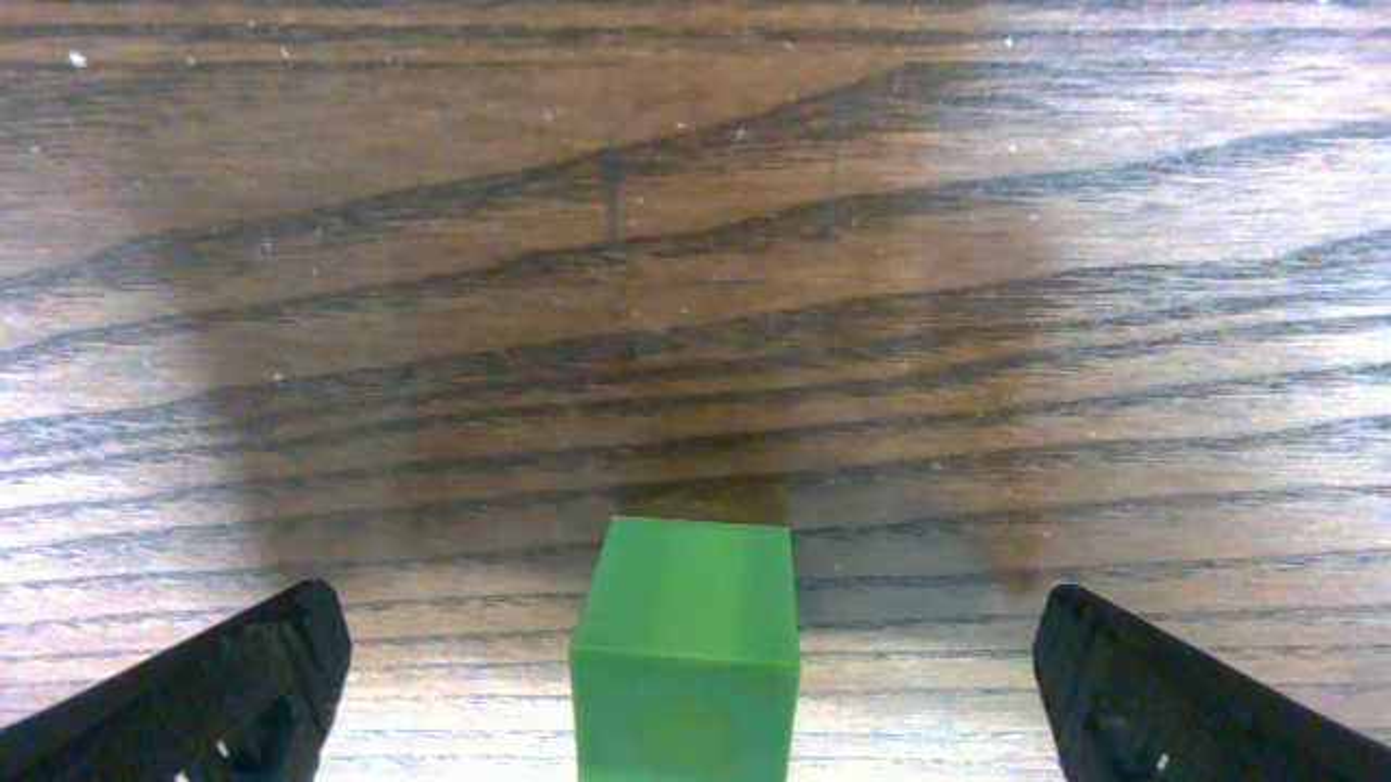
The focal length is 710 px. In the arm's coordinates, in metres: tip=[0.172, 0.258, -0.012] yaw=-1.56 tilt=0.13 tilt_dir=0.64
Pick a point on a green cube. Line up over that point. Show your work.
Green cube: at (683, 648)
Where the gripper would land: (694, 617)
Error right in the image ≈ 0.000 m
Error up in the image ≈ 0.011 m (as if seen from straight overhead; perspective puts the point's pixel below the landing spot)
Image right, in the arm's axes = (cos(yaw), sin(yaw)) = (cos(-1.56), sin(-1.56)) = (0.011, -1.000)
Image up, in the arm's axes = (-sin(yaw), cos(yaw)) = (1.000, 0.011)
Move = error right × image right + error up × image up = 0.000 × (0.011, -1.000) + 0.011 × (1.000, 0.011) = (0.011, 0.000) m
Goal = tip + move = (0.172, 0.258) + (0.011, 0.000) = (0.183, 0.258) m
Length of the move = √(0.011² + 0.000²) = 0.011 m
Lined up already (within 0.02 m)? 0.011 < 0.02, so yes
